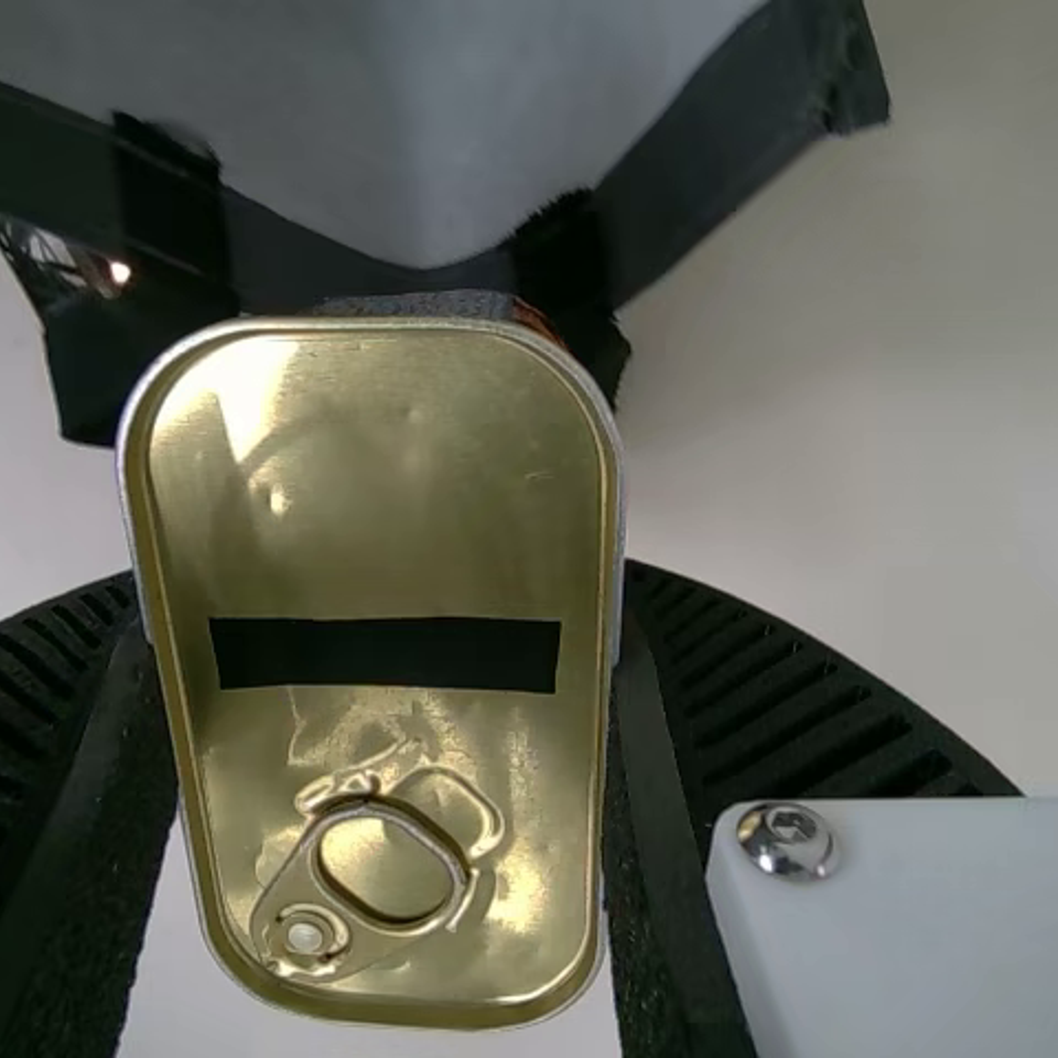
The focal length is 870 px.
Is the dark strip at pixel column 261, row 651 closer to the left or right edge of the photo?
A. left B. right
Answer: A
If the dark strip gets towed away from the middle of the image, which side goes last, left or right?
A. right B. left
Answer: A
